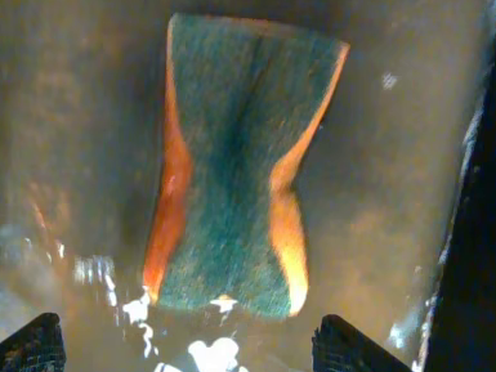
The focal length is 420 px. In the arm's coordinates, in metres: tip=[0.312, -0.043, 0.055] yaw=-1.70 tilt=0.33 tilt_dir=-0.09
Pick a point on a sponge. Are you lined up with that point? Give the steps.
Sponge: at (253, 70)
Going straight down, the gripper lands at: (188, 259)
Offset right in the picture ≈ 0.017 m
Offset up in the picture ≈ 0.063 m
Picture right, in the arm's axes = (cos(yaw), sin(yaw)) = (cos(-1.70), sin(-1.70)) = (-0.129, -0.992)
Picture up, in the arm's axes = (-sin(yaw), cos(yaw)) = (0.992, -0.129)
Move = offset right * picture right + offset up * picture up = 0.017 * (-0.129, -0.992) + 0.063 * (0.992, -0.129) = (0.060, -0.025) m
Target = tip + move = (0.312, -0.043) + (0.060, -0.025) = (0.372, -0.068) m
Length of the move = sqrt(0.060^2 + (-0.025)^2) = 0.065 m
Lined up (within 0.02 m)? 0.065 >= 0.02, so no
